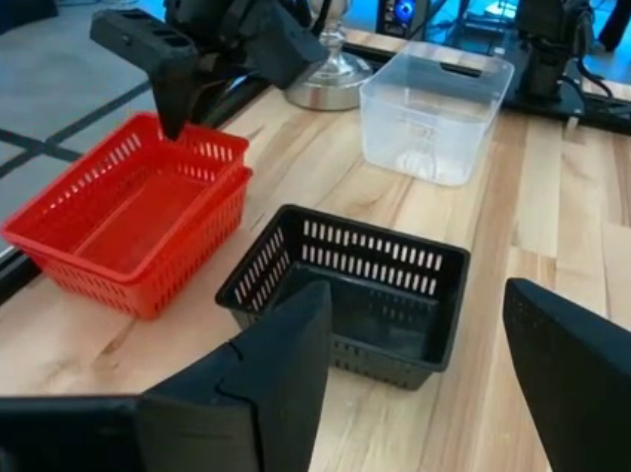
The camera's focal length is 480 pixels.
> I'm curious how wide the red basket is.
Something like 170 millimetres.
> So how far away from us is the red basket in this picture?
Roughly 428 millimetres from the viewpoint.
